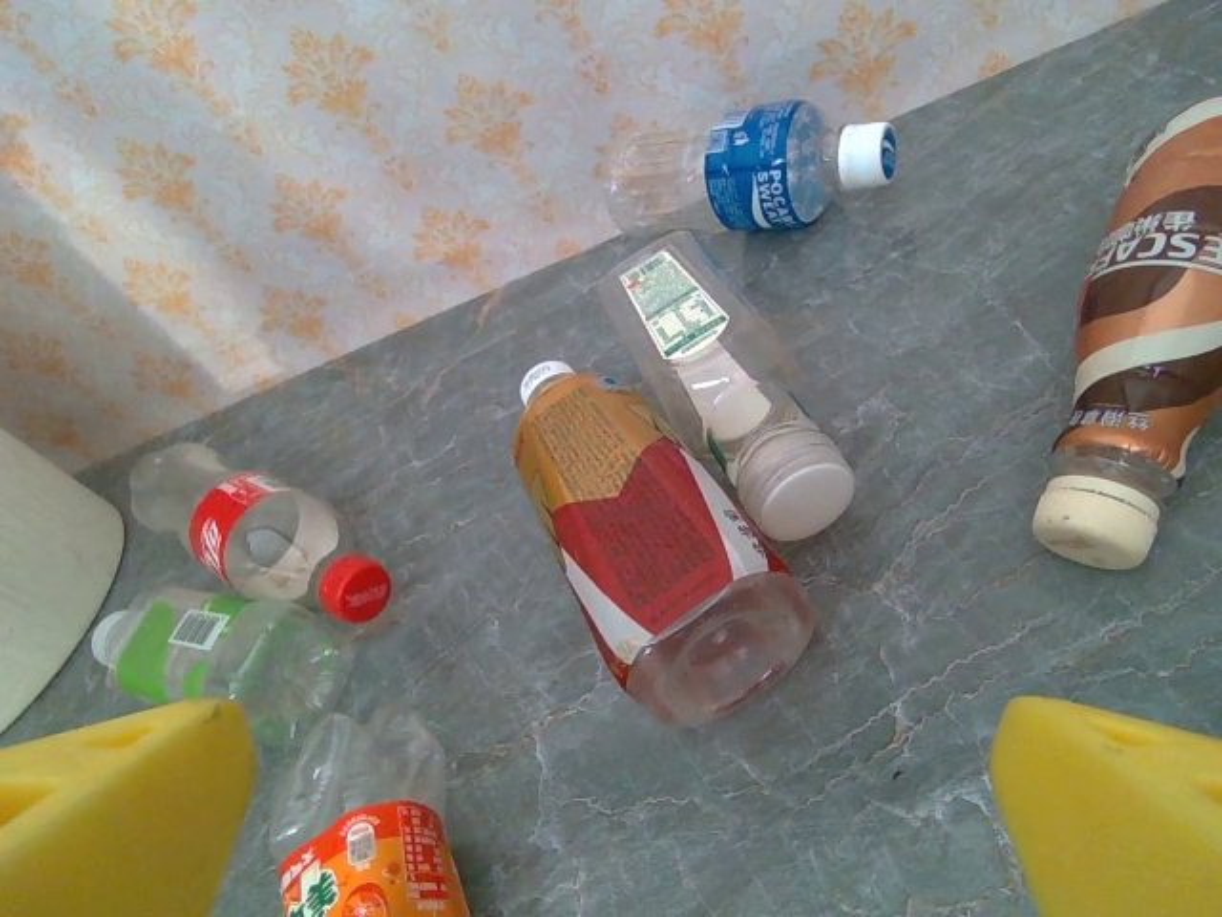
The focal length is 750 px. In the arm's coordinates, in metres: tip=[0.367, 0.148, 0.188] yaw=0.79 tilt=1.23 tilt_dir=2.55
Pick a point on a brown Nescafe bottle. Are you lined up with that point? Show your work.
Brown Nescafe bottle: pixel (1148, 381)
Spot straight below the gripper: below the picture
Gap right in the picture ≈ 0.117 m
Gap up in the picture ≈ 0.133 m
Picture right, in the arm's axes = (cos(yaw), sin(yaw)) = (cos(0.79), sin(0.79)) = (0.704, 0.710)
Picture up, in the arm's axes = (-sin(yaw), cos(yaw)) = (-0.710, 0.704)
Move = gap right * picture right + gap up * picture up = 0.117 * (0.704, 0.710) + 0.133 * (-0.710, 0.704) = (-0.012, 0.177) m
Goal = tip + move = (0.367, 0.148) + (-0.012, 0.177) = (0.355, 0.325) m
Distance to move = sqrt((-0.012)^2 + 0.177^2) = 0.177 m
Lined up (within 0.02 m)? 0.177 >= 0.02, so no
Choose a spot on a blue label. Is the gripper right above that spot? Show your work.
Blue label: pixel (745, 157)
Spot straight below the gripper: below the picture
Gap right in the picture ≈ 0.017 m
Gap up in the picture ≈ 0.328 m
Picture right, in the arm's axes = (cos(yaw), sin(yaw)) = (cos(0.79), sin(0.79)) = (0.704, 0.710)
Picture up, in the arm's axes = (-sin(yaw), cos(yaw)) = (-0.710, 0.704)
Move = gap right * picture right + gap up * picture up = 0.017 * (0.704, 0.710) + 0.328 * (-0.710, 0.704) = (-0.221, 0.243) m
Goal = tip + move = (0.367, 0.148) + (-0.221, 0.243) = (0.146, 0.391) m
Distance to move = sqrt((-0.221)^2 + 0.243^2) = 0.328 m
Lined up (within 0.02 m)? 0.328 >= 0.02, so no
